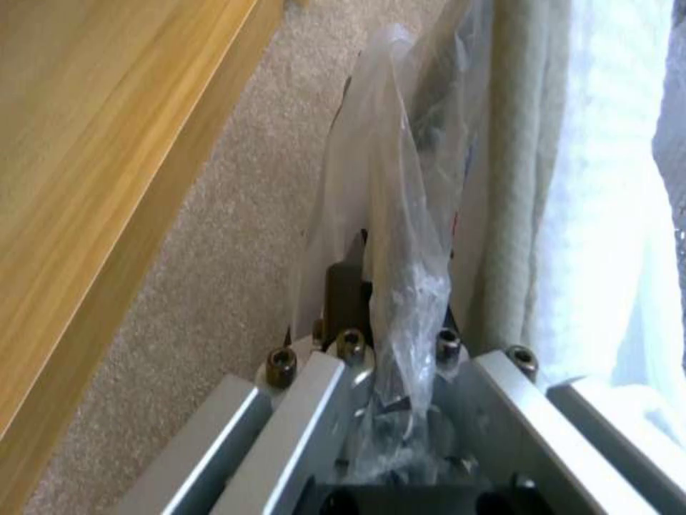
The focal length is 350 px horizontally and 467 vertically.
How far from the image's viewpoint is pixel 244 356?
0.359 metres

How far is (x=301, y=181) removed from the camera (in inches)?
17.37

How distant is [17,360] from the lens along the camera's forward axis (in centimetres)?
22.8

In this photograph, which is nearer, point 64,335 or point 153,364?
point 64,335

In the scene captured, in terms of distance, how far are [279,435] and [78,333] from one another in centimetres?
26.8

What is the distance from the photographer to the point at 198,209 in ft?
1.281

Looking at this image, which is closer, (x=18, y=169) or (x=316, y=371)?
(x=316, y=371)

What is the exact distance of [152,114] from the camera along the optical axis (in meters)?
0.307

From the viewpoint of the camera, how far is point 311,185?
0.443m

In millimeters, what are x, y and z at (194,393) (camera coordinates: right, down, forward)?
(-143, 97, 336)

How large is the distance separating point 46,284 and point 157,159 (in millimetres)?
107

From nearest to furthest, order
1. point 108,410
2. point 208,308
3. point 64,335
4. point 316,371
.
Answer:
point 316,371 < point 64,335 < point 108,410 < point 208,308

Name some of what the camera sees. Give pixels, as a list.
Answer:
- crinkly plastic bag (399, 199)

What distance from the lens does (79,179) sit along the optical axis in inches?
10.71

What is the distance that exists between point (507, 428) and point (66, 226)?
30.9cm

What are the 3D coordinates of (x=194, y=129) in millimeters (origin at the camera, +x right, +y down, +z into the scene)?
(-146, -97, 343)

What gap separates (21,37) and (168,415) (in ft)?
0.896

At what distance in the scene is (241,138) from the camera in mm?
434
